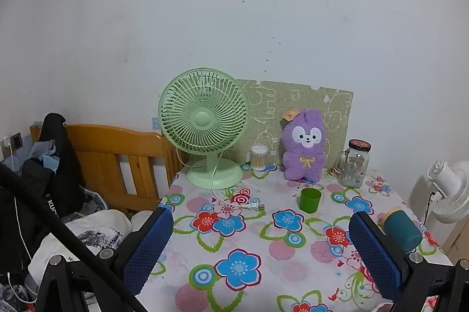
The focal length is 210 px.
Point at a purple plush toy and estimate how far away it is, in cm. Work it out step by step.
Pixel: (304, 136)
Edge pixels: (303, 110), (303, 178)
Span in pixels = 178 - 110 = 68 px
Real span ≈ 21.4 cm
Distance = focal length * real span / span in pixels = 210 * 21.4 / 68 = 66.1 cm
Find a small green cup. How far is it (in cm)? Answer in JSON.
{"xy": [310, 196], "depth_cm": 52.5}
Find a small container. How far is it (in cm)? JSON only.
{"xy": [357, 158], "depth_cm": 58.3}
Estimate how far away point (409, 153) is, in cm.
73.7
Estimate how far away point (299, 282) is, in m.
0.314
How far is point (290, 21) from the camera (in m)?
0.563
